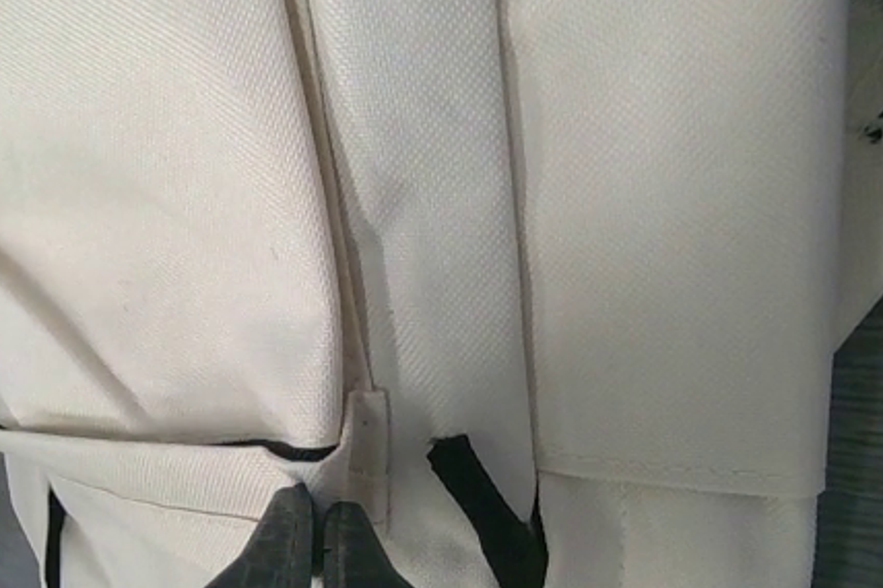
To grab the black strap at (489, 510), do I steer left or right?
right
